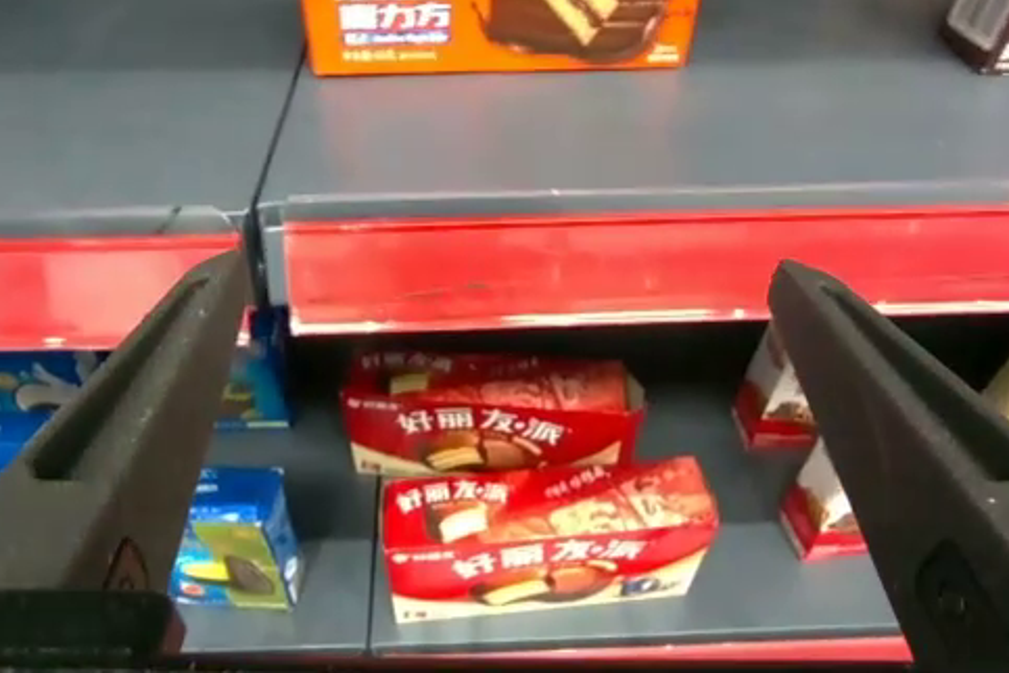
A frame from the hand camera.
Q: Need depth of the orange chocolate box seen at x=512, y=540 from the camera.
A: 0.425 m.
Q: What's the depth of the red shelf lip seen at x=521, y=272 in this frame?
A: 0.215 m.
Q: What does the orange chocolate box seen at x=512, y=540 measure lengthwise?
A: 0.211 m.
